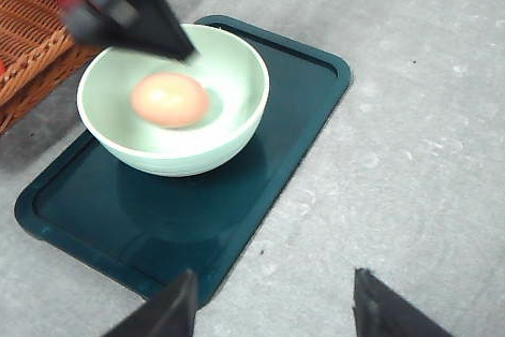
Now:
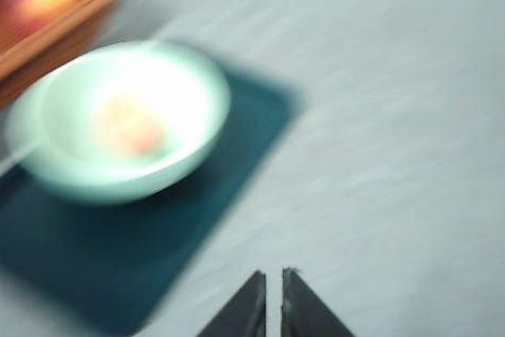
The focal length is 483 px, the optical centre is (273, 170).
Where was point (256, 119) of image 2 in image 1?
[307, 91]
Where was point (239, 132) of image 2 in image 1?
[290, 105]
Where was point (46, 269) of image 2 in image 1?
[111, 246]
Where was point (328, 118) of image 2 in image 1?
[381, 87]
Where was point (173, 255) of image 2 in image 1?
[231, 232]
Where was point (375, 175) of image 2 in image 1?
[432, 147]
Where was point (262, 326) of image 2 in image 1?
on the gripper
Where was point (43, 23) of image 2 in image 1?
hidden
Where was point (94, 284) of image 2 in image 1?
[157, 261]
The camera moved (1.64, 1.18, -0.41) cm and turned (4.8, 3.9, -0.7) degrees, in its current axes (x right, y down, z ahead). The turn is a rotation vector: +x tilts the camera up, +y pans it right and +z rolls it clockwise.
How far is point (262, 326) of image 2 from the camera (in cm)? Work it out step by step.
Same point in image 1: it moves with the camera, so can't triangulate
Depth ~ 10.0 cm
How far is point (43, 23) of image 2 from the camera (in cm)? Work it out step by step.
Same point in image 1: hidden, so can't triangulate
Depth ~ 42.3 cm
